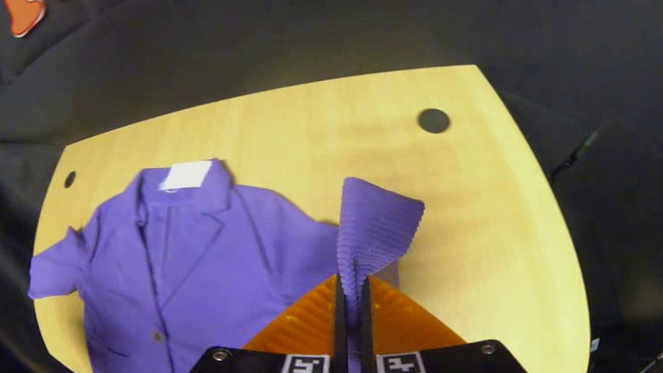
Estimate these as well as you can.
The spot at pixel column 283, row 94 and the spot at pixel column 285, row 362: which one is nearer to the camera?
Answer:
spot at pixel column 285, row 362
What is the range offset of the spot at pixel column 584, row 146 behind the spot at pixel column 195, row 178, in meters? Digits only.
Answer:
0.120
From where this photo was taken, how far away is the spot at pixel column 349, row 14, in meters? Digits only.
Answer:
0.324
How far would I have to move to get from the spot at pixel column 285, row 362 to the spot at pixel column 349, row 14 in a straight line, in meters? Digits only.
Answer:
0.416
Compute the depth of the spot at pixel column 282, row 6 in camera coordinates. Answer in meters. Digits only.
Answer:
0.298
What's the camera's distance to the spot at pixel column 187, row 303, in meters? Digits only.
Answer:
0.309
